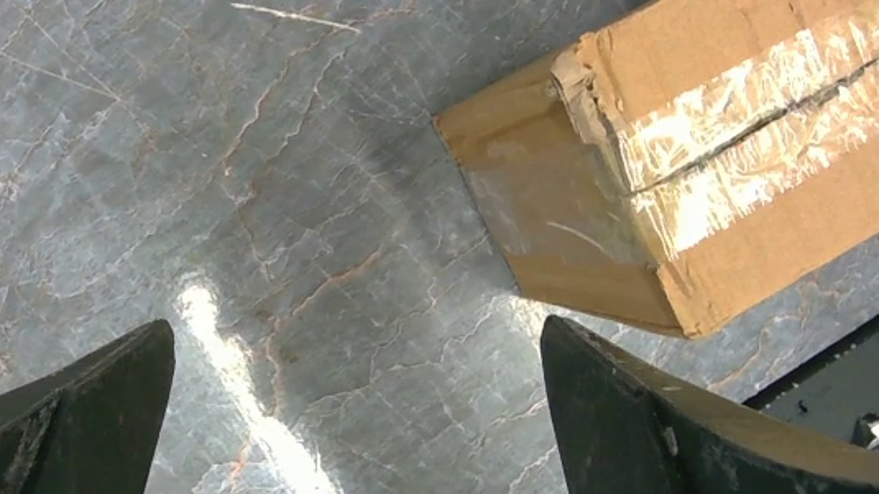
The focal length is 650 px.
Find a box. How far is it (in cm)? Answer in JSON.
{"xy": [679, 163], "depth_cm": 21.9}
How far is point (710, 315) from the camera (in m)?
0.221
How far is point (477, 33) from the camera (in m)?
0.351
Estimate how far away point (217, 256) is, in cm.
33.4
